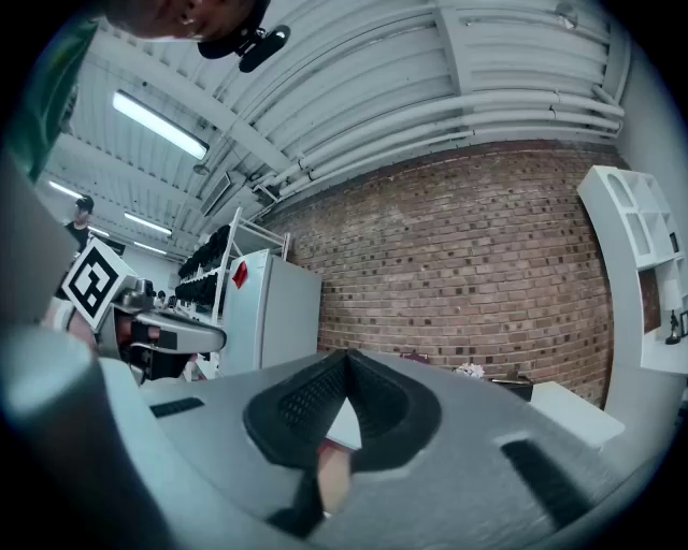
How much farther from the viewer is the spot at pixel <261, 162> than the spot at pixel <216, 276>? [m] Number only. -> 0.645
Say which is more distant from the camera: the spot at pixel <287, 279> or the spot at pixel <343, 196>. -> spot at pixel <343, 196>
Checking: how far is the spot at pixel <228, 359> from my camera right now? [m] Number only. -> 0.850
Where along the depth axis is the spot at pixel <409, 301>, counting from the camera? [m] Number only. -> 0.988
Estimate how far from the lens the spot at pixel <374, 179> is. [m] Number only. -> 1.397
